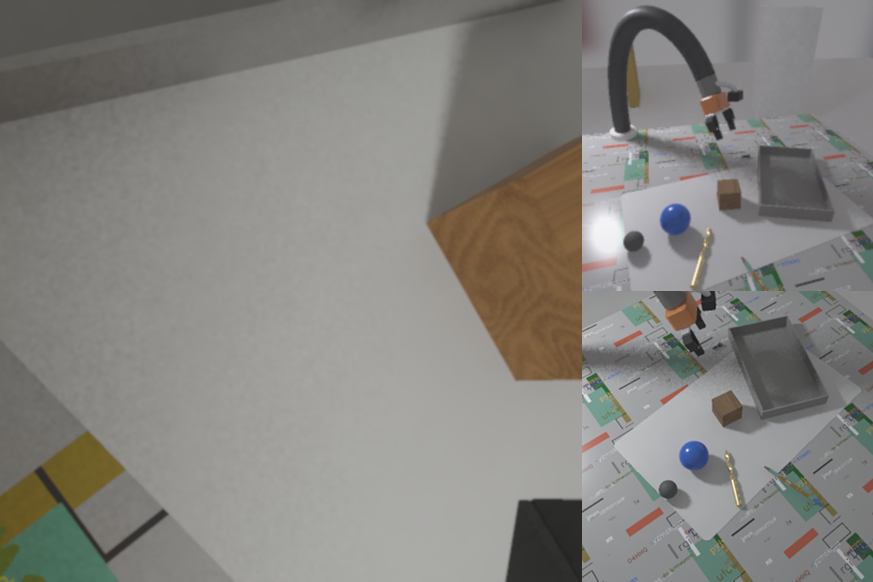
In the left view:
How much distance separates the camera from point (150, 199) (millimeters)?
217
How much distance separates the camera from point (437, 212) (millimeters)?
238
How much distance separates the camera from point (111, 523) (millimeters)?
205
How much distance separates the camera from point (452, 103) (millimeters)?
244
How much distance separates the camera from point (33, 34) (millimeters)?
211
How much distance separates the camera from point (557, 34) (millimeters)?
256
